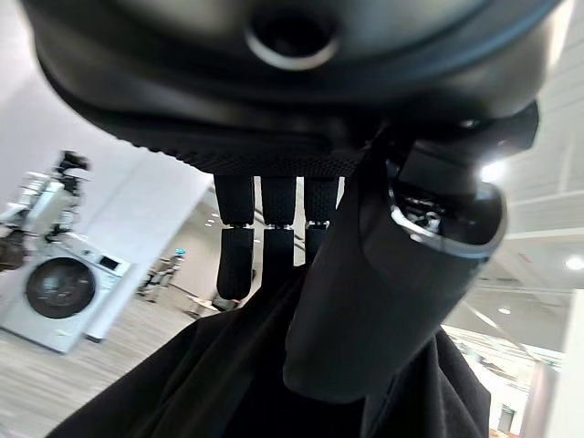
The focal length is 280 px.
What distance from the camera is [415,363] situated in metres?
0.08

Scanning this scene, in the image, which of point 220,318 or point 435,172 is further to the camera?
point 220,318

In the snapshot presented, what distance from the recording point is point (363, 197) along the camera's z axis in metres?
0.06

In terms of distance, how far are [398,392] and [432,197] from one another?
5.6cm

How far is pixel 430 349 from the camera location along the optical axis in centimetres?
8.8

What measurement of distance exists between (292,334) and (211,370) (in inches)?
1.09

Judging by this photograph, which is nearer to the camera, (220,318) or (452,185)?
(452,185)

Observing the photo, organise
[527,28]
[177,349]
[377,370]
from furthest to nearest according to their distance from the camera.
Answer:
[177,349], [377,370], [527,28]

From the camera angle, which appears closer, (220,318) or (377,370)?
(377,370)

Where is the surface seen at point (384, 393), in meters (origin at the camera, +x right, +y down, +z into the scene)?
(0.022, 0.045, 0.077)

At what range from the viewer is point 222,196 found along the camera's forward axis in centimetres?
13.0

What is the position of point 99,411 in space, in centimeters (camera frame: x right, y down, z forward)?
(-6.9, 6.1, 9.2)

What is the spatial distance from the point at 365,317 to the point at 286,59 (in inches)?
2.16

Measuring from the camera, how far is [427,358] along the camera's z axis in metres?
0.09

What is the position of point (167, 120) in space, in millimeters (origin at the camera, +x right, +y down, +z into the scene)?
(-30, -24, 60)

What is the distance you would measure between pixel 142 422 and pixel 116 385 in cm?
2.4

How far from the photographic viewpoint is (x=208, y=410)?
0.07 meters

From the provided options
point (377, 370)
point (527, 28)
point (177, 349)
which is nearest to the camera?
point (527, 28)

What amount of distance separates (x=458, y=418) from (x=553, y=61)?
0.293ft

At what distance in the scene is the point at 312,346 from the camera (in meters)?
0.07

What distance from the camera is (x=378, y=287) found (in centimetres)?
6.0

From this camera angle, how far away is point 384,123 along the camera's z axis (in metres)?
0.06

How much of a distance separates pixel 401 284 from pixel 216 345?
2.43 inches
